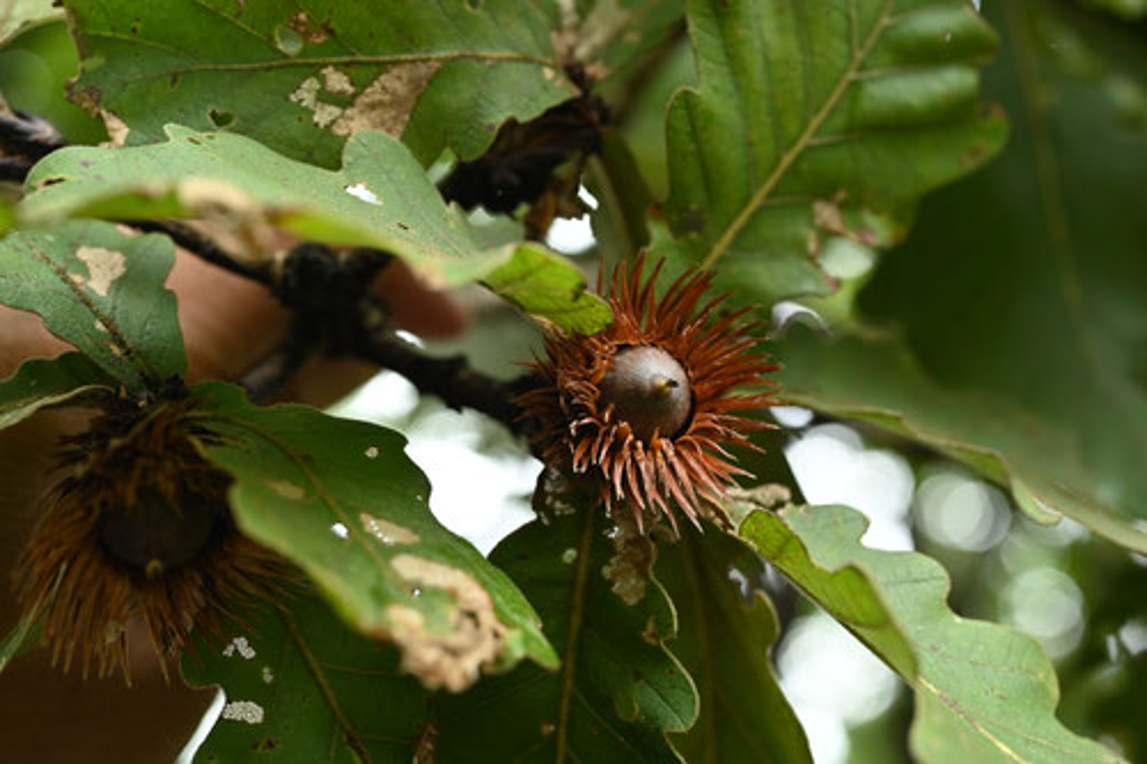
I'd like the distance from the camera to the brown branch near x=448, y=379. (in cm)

Depth: 34.4 cm.

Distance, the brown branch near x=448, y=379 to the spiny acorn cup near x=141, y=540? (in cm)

I'd say 8.1 cm.

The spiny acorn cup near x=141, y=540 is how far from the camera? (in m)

Close to 0.281 m.

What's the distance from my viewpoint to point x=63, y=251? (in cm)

Its depth is about 28.6 cm.

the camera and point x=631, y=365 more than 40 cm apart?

No

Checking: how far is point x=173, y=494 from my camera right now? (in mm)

It's about 278 mm away.

